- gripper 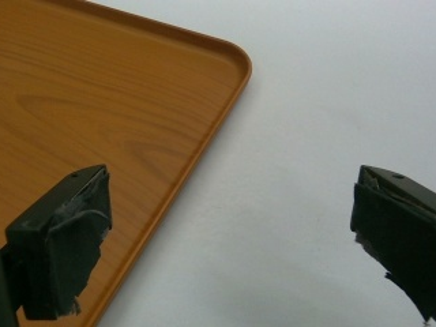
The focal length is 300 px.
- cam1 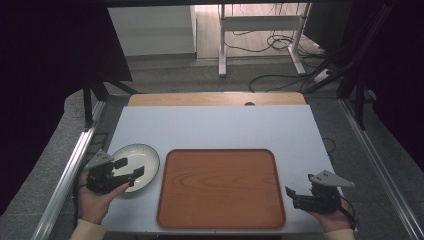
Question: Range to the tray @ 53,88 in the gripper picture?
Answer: approximately 23 cm

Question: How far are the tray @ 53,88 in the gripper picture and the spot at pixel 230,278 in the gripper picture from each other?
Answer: approximately 19 cm

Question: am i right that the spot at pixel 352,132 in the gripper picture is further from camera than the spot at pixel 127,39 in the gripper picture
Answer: no

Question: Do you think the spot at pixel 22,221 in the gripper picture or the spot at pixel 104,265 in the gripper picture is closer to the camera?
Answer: the spot at pixel 22,221 in the gripper picture

